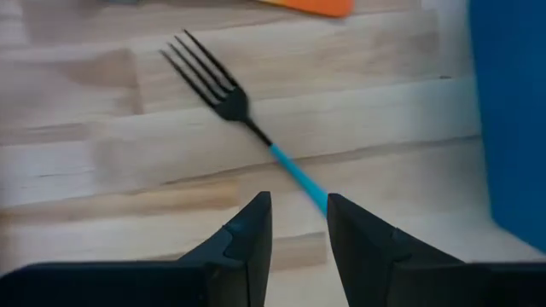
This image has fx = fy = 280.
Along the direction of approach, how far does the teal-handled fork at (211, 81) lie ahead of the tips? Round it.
0.07 m
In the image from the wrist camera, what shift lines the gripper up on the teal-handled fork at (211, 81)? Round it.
0.05 m to the left, then 0.04 m up
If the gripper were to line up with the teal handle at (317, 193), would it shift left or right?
right
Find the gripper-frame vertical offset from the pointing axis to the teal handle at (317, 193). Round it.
0.03 m down
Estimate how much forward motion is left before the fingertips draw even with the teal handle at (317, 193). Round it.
0.06 m
